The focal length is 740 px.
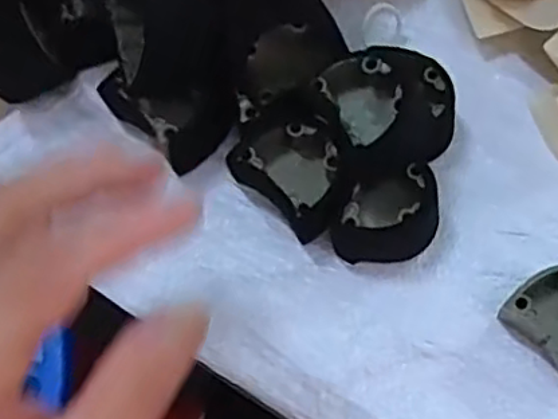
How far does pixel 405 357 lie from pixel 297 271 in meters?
0.061

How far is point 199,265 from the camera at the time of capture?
0.331 m

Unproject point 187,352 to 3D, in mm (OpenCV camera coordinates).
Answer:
(-26, 42, 222)

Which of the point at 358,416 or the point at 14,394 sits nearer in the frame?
the point at 14,394

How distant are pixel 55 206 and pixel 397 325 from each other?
6.00 inches

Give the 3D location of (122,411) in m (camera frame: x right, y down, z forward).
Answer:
(-0.041, 0.055, 0.209)

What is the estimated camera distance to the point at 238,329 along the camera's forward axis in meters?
0.320

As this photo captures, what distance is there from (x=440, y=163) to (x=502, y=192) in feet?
0.106

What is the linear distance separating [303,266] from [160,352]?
4.89 inches

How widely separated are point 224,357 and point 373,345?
0.062 metres

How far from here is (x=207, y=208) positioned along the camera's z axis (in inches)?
13.50

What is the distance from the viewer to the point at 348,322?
0.318m

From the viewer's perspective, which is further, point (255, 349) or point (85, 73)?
point (85, 73)

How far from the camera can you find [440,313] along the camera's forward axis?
0.314 meters

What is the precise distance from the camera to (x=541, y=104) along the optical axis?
346mm

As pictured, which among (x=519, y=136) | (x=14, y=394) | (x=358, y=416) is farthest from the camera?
(x=519, y=136)

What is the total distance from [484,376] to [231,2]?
0.191m

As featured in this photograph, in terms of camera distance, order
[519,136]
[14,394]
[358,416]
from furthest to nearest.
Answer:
1. [519,136]
2. [358,416]
3. [14,394]

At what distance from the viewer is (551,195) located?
1.082 feet

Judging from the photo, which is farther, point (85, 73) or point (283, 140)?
point (85, 73)

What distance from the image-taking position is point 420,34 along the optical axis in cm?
37.0

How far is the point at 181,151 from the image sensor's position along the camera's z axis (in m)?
0.342

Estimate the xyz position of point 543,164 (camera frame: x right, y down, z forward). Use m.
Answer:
(0.124, -0.022, 0.336)
